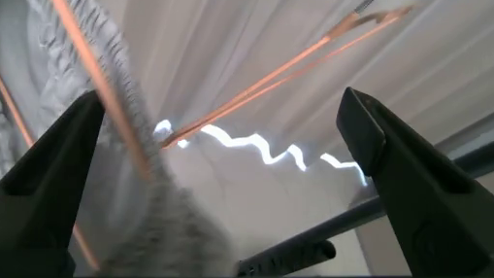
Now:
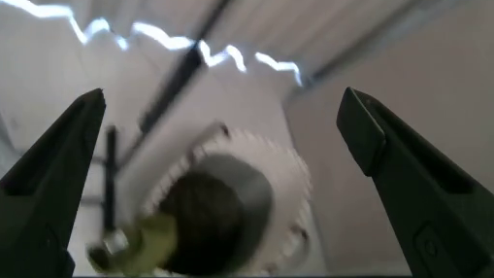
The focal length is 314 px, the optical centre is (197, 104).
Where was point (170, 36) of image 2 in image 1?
[230, 135]
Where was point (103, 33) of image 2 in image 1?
[165, 132]
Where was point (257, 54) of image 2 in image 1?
[322, 154]
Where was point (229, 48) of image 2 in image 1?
[291, 147]
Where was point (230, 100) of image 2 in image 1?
[293, 205]
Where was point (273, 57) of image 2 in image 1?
[335, 156]
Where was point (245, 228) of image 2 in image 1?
out of view
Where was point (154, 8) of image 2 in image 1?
[219, 110]
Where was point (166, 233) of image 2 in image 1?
out of view
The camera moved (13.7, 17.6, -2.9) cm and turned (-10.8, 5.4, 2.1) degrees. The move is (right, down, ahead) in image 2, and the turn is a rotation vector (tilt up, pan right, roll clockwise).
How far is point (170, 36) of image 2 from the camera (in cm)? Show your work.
In image 1: (230, 135)
Lens distortion: small
Without the rotation = (230, 135) rotated by (10.8, -5.4, -2.1) degrees = (200, 75)
Disparity in y = 75 - 36 = 39 px
Pixels from centre = 75 - 104 = -29 px
Depth = (focal length · move down - pixels from centre · move ahead) / disparity = (314 · 17.6 - (-29) · (-2.9)) / 39 = (5526.4 - 84.1) / 39 = 5442.3 / 39 = 139.5 cm
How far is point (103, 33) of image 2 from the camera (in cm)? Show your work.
In image 1: (165, 132)
Lens distortion: small
Without the rotation = (165, 132) rotated by (10.8, -5.4, -2.1) degrees = (135, 74)
Disparity in y = 74 - 33 = 41 px
Pixels from centre = 74 - 104 = -30 px
Depth = (focal length · move down - pixels from centre · move ahead) / disparity = (314 · 17.6 - (-30) · (-2.9)) / 41 = (5526.4 - 87) / 41 = 5439.4 / 41 = 132.7 cm
